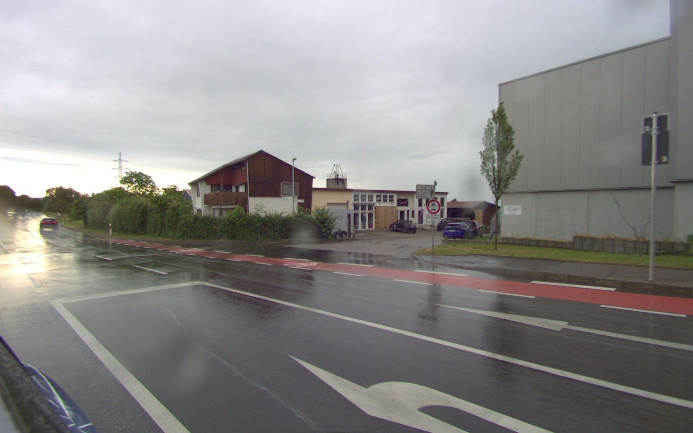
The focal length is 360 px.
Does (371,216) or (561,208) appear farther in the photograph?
(371,216)

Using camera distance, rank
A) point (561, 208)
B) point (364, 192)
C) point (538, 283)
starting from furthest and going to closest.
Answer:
point (364, 192), point (561, 208), point (538, 283)

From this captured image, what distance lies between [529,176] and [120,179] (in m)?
82.7

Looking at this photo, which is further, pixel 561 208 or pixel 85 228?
pixel 85 228

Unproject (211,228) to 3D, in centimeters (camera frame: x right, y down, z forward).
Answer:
(-956, 96, 2662)

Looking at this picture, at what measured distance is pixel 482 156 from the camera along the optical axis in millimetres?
17139

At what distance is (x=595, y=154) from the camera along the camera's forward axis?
20.6 metres

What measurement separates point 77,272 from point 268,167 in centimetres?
2763

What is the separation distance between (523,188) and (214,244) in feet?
71.4

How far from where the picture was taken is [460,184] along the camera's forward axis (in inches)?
548

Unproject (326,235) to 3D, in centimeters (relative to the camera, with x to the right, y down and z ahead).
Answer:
(-114, 157, 2813)

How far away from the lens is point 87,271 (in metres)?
10.7

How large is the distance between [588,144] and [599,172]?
171 centimetres

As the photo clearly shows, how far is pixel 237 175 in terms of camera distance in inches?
1634

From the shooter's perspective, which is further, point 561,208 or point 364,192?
point 364,192

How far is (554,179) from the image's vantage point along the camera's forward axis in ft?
73.3

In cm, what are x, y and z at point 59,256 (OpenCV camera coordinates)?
(-1224, 173, 1562)

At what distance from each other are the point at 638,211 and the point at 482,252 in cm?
1128

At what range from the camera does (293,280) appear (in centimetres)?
2727

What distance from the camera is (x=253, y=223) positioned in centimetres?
2664

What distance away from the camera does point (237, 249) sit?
86.8ft

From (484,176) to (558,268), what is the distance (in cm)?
891

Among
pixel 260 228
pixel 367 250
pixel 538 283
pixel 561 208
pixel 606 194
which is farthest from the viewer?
pixel 260 228
